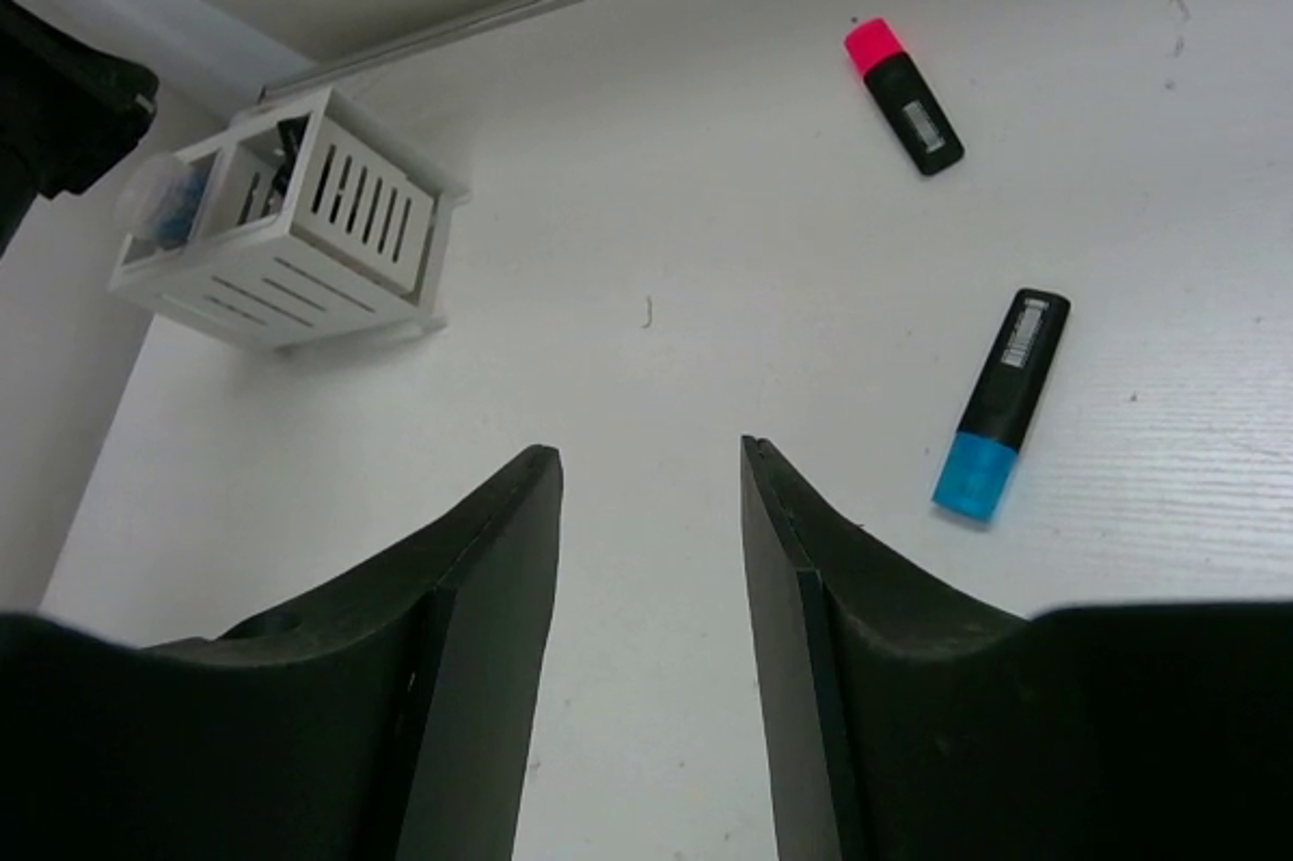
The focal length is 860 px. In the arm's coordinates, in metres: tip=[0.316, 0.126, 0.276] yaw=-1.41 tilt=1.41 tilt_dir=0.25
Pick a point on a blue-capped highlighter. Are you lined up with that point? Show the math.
Blue-capped highlighter: at (994, 424)
Spot straight below the gripper: (979, 663)
Gap right in the picture ≈ 0.027 m
Gap up in the picture ≈ 0.092 m
Picture right, in the arm's axes = (cos(yaw), sin(yaw)) = (cos(-1.41), sin(-1.41)) = (0.160, -0.987)
Picture up, in the arm's axes = (-sin(yaw), cos(yaw)) = (0.987, 0.160)
Move = gap right * picture right + gap up * picture up = 0.027 * (0.160, -0.987) + 0.092 * (0.987, 0.160) = (0.095, -0.012) m
Target = tip + move = (0.316, 0.126) + (0.095, -0.012) = (0.411, 0.114) m
Distance to move = sqrt(0.095^2 + (-0.012)^2) = 0.096 m
Lined up (within 0.02 m)? 0.096 >= 0.02, so no
